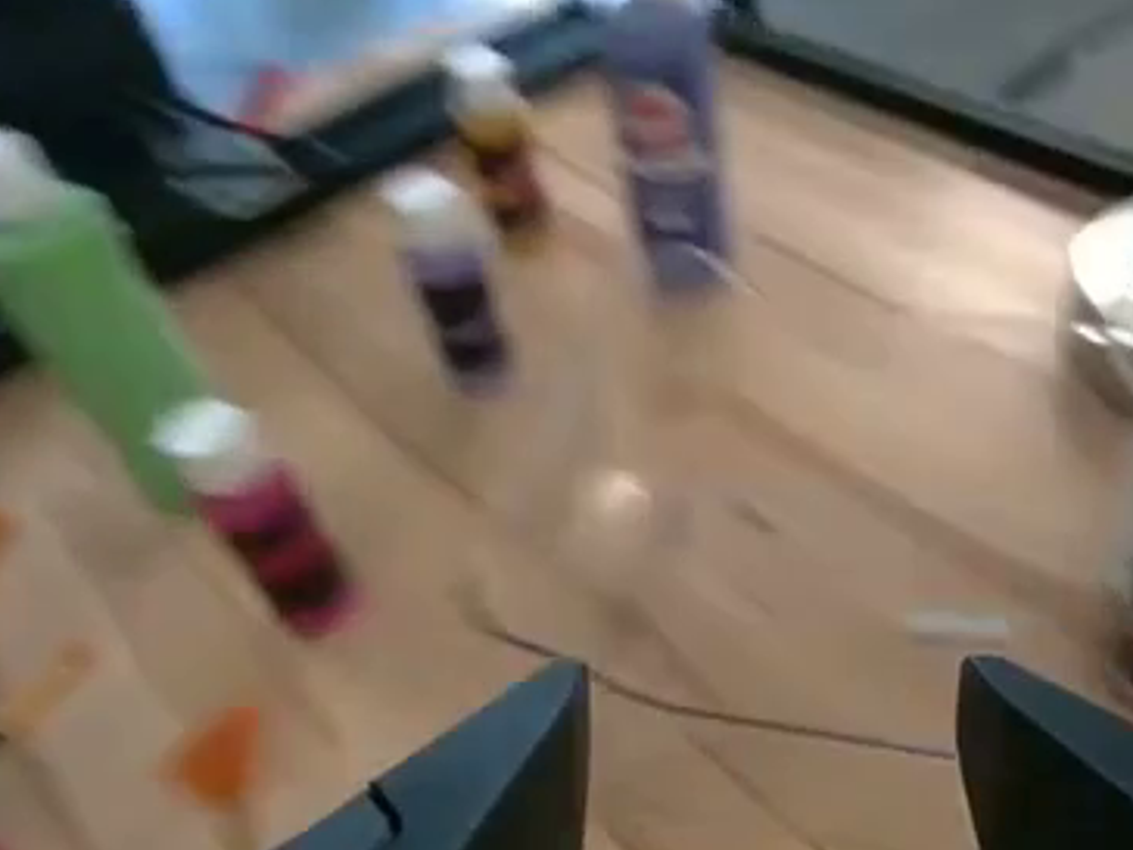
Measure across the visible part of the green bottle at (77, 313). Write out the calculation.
Real size: about 5.2 cm
Opposite edges: (23, 345), (144, 274)
Size in the image = sqrt((144 - 23)^2 + (345 - 274)^2) = 140 px
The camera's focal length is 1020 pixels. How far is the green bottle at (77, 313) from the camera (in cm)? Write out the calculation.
Depth = focal length * real size / size in the image = 1020 * 5.2 / 140 = 37.9 cm
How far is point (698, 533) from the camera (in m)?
0.411
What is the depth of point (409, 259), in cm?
42.8
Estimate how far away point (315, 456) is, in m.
0.466
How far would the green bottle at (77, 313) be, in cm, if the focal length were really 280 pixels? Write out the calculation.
Depth = focal length * real size / size in the image = 280 * 5.2 / 140 = 10.4 cm
